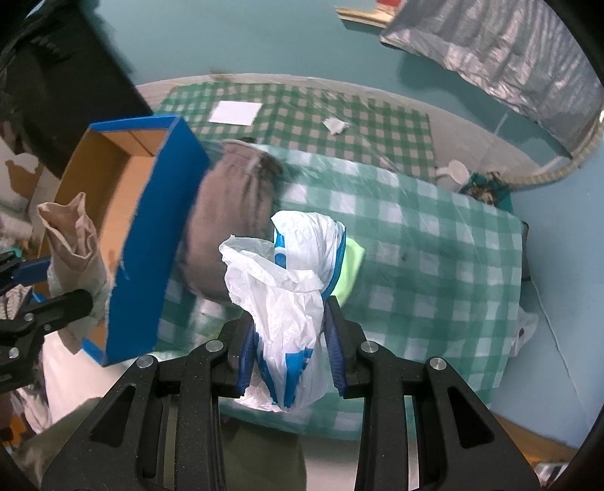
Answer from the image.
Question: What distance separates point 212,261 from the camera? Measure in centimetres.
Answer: about 26.6 cm

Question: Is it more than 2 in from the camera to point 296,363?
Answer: yep

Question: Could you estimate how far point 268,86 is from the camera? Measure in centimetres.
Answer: about 76.4 cm

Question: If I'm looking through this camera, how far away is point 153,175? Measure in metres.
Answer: about 0.214 m

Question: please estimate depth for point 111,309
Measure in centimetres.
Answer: about 18.0 cm

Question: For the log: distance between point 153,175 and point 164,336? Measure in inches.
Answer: about 8.7 in

